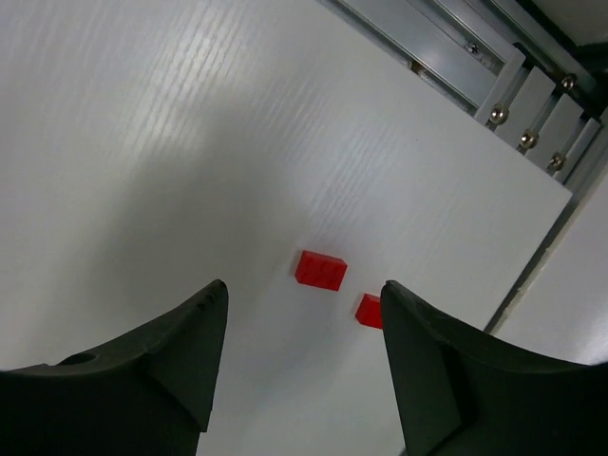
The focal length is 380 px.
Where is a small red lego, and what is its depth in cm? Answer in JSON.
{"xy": [321, 271], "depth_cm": 19.6}
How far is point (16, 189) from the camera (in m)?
0.160
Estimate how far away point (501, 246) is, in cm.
23.1
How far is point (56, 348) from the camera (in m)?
0.183
